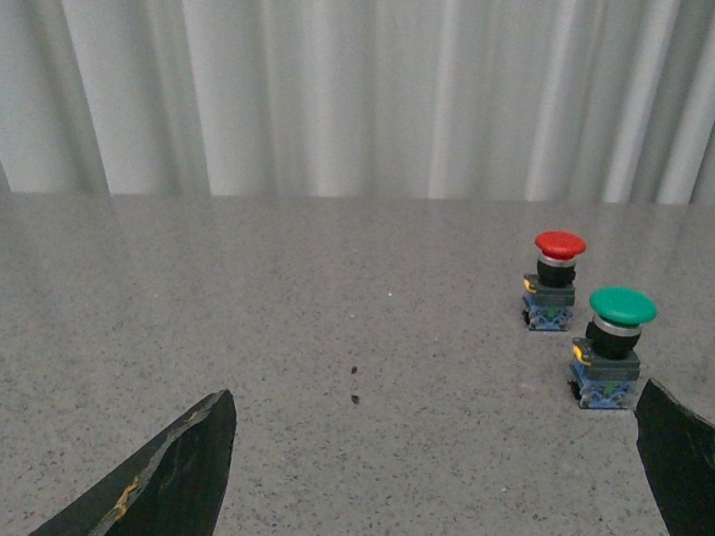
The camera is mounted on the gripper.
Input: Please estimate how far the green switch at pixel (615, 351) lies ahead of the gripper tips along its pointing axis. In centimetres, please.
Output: ~16.8 centimetres
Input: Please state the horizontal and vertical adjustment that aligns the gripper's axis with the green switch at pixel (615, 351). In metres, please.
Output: right by 0.137 metres, down by 0.110 metres
